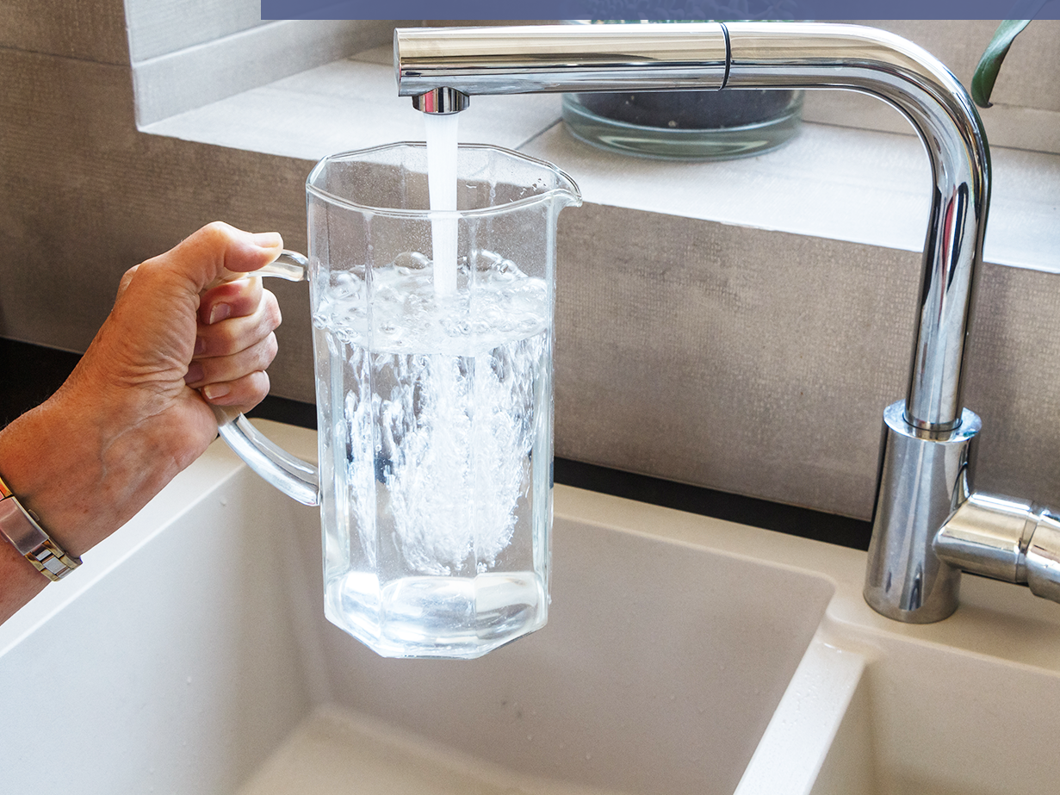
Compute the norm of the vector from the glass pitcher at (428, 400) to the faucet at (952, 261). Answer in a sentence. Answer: The segment joining the glass pitcher at (428, 400) and the faucet at (952, 261) has a length of 24.8cm.
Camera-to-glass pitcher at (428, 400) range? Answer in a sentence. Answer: The estimated depth of the glass pitcher at (428, 400) from the camera is 72.8cm.
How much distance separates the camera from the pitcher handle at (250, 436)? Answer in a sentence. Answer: The distance between the camera and the pitcher handle at (250, 436) comes out to 81.0cm.
